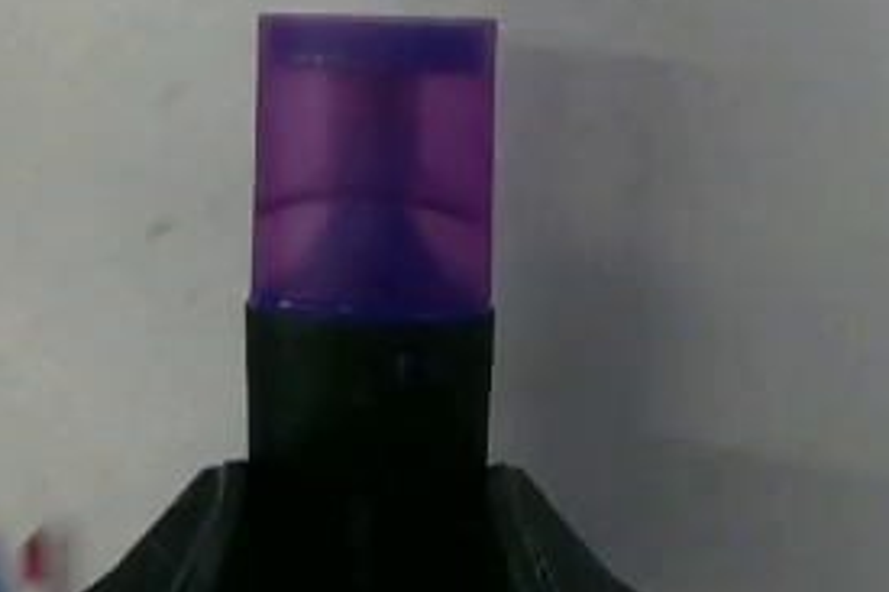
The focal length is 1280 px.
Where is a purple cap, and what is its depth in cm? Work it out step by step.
Location: (376, 108)
Edge pixels: (370, 318), (377, 21)
Size in pixels = sqrt((377 - 370)**2 + (318 - 21)**2) = 297 px
Physical size ~ 3.0 cm
Distance from the camera = focal length * physical size / size in pixels = 1280 * 3.0 / 297 = 12.9 cm
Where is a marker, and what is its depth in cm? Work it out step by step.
Location: (370, 325)
Edge pixels: (250, 464), (483, 470)
Size in pixels = sqrt((483 - 250)**2 + (470 - 464)**2) = 233 px
Physical size ~ 2.5 cm
Distance from the camera = focal length * physical size / size in pixels = 1280 * 2.5 / 233 = 13.7 cm
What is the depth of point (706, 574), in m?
0.171
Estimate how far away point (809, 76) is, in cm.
15.9
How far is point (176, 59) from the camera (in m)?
0.185
